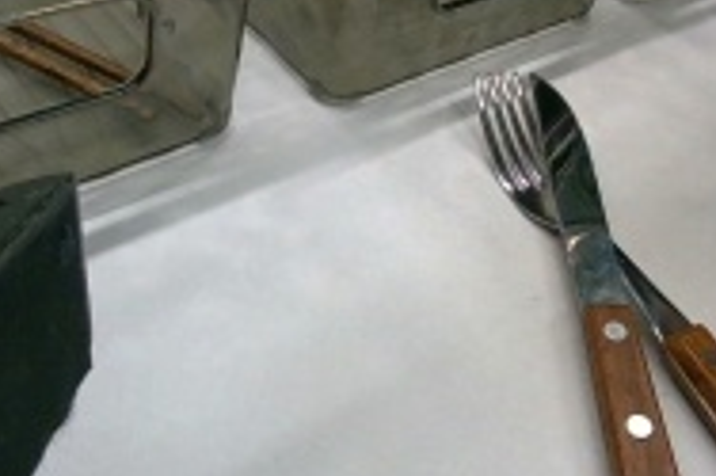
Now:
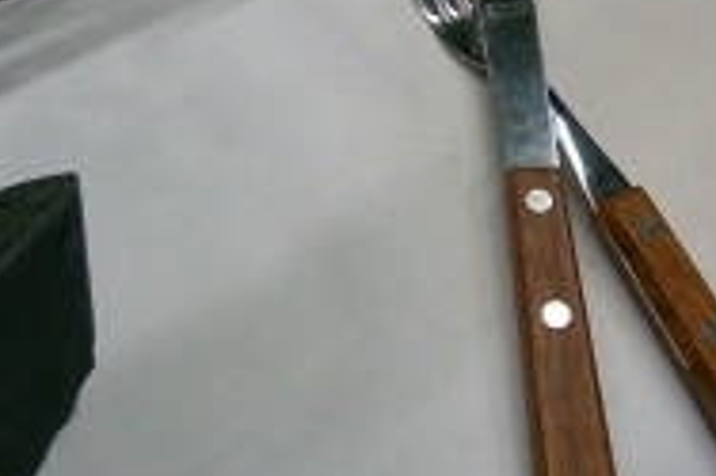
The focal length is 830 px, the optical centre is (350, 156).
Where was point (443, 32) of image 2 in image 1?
[518, 197]
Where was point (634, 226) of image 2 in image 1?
[698, 355]
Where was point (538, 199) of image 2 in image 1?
[614, 331]
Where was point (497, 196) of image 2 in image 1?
[576, 332]
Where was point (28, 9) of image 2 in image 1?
[179, 165]
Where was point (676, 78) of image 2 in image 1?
out of view
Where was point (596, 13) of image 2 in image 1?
[645, 189]
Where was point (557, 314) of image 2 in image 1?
[640, 426]
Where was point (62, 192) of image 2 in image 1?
on the gripper
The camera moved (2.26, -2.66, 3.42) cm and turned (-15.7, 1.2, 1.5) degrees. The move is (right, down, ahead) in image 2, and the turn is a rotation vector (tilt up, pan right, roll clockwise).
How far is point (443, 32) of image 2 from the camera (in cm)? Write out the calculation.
In image 1: (518, 197)
Lens distortion: small
With the camera's turn undone = (518, 197) rotated by (15.7, -1.2, -1.5) degrees = (502, -38)
Disparity in y = -38 − 32 = -70 px
Pixels from centre = -38 − 156 = -194 px
Depth = (focal length × move down − pixels from centre × move ahead) ÷ disparity = (830 × (-2.66) − (-194) × 3.42) ÷ (-70) = (-2207.8 − (-663.48)) ÷ (-70) = -1544.32 ÷ (-70) = 22.1 cm
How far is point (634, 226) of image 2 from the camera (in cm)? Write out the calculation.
In image 1: (698, 355)
Lens distortion: small
With the camera's turn undone = (698, 355) rotated by (15.7, -1.2, -1.5) degrees = (671, 115)
Disparity in y = 115 − 226 = -111 px
Pixels from centre = 115 − 156 = -41 px
Depth = (focal length × move down − pixels from centre × move ahead) ÷ disparity = (830 × (-2.66) − (-41) × 3.42) ÷ (-111) = (-2207.8 − (-140.22)) ÷ (-111) = -2067.58 ÷ (-111) = 18.6 cm
